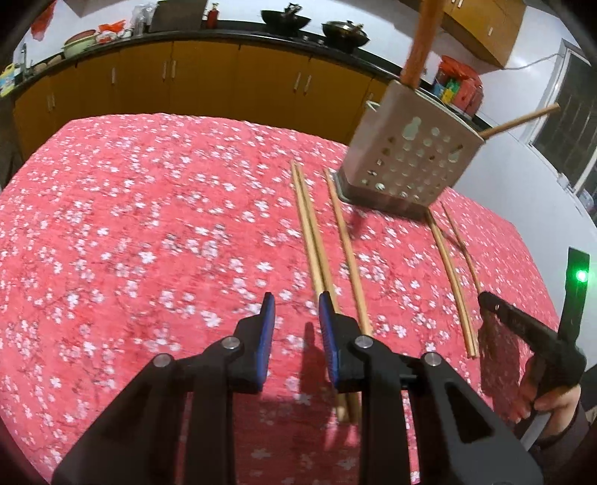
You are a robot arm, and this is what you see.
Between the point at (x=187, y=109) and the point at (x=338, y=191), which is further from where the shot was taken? the point at (x=187, y=109)
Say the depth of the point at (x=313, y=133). 1.310 metres
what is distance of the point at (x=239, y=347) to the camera 0.075 metres
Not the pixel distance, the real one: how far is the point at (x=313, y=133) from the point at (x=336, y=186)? 1.217 metres
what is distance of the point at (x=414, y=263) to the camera 0.220 metres
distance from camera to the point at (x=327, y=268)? 0.182 metres
